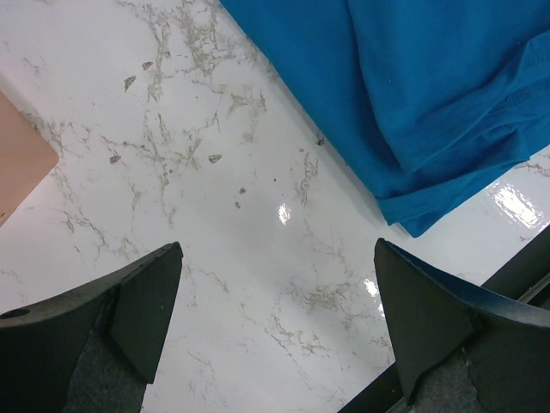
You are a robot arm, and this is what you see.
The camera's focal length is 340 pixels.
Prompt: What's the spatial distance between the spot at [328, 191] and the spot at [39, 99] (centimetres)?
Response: 25.1

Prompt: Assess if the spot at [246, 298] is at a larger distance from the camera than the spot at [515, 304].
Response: Yes.

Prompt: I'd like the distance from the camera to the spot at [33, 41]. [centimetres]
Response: 27.2

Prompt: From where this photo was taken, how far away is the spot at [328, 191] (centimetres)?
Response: 25.8

